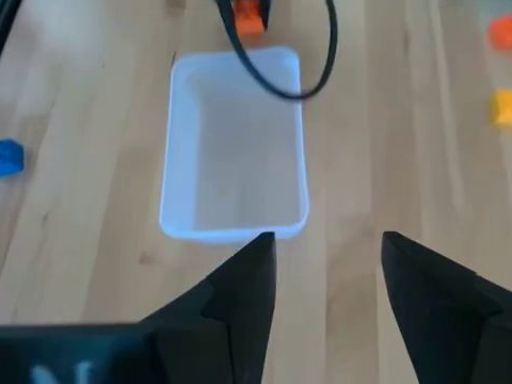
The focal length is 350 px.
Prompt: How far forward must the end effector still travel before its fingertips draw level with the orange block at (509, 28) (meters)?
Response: 0.351

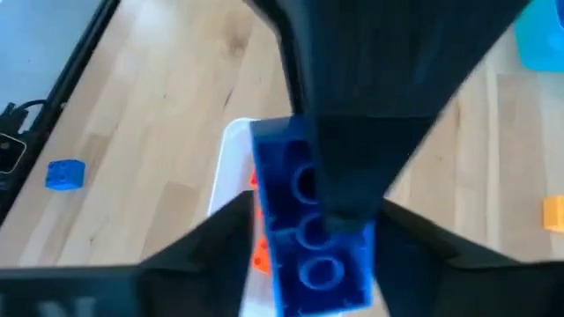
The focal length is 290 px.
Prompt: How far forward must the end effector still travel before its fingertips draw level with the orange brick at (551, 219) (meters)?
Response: 0.155

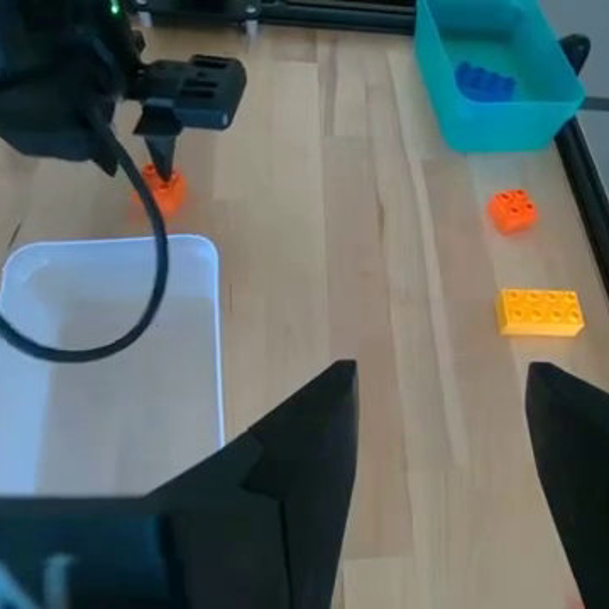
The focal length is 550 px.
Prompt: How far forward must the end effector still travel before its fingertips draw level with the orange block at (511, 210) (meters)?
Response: 0.395

